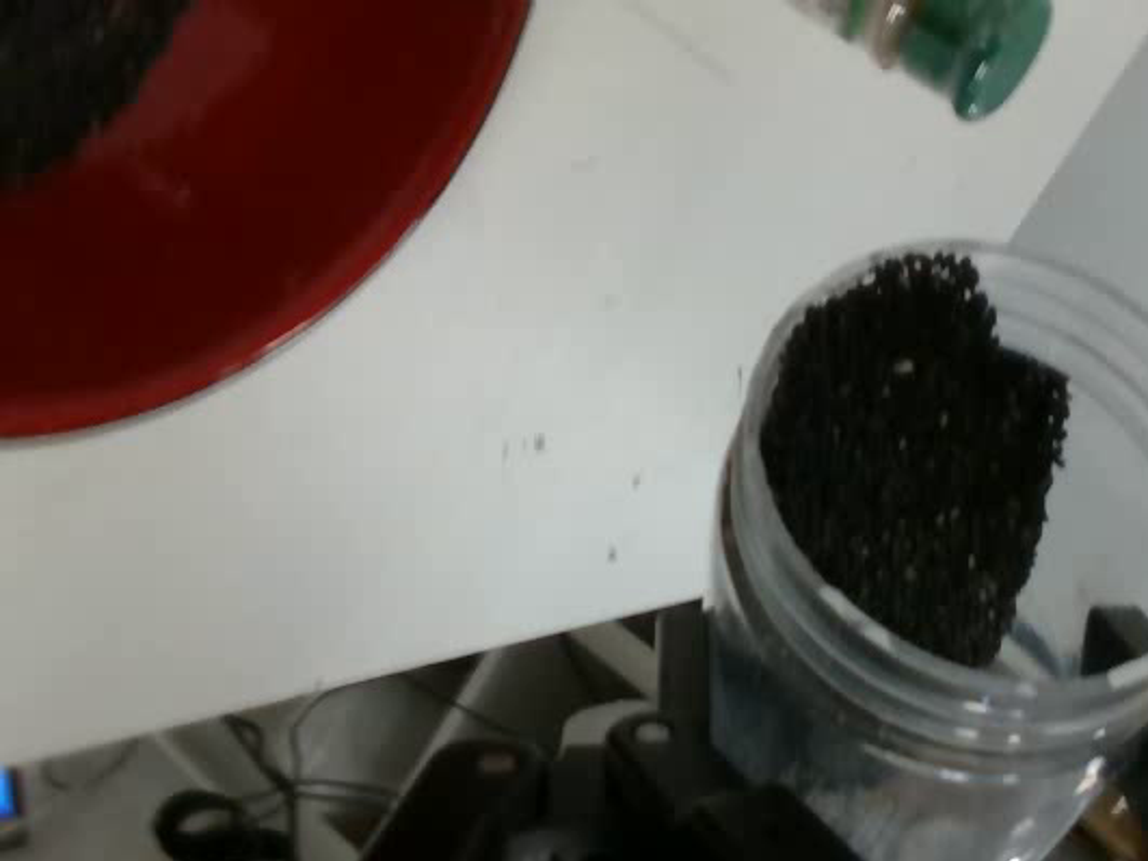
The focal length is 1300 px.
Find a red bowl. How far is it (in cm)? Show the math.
Pixel: (290, 135)
Edge pixels: (141, 93), (341, 297)
Size in the image = √((341 - 141)² + (297 - 93)²) = 286 px
Real size ≈ 5.4 cm
Distance = focal length · real size / size in the image = 1300 · 5.4 / 286 = 24.5 cm
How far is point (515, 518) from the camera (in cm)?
51.2
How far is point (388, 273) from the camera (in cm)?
36.4
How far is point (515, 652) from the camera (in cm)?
139.3
